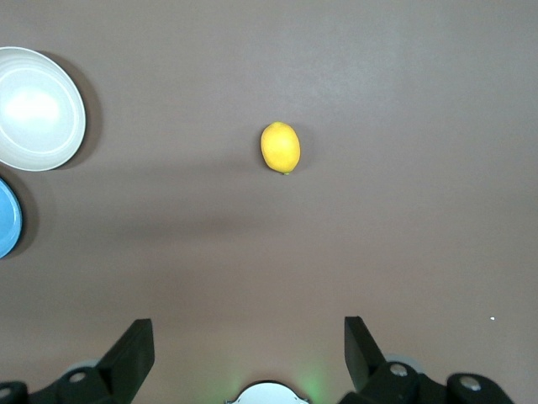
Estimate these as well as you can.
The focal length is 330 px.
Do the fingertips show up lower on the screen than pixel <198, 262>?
yes
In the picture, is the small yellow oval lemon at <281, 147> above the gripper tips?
yes
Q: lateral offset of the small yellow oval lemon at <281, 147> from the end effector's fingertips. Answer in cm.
3.0 centimeters right
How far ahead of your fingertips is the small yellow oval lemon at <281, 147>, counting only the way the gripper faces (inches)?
approx. 14.2 inches
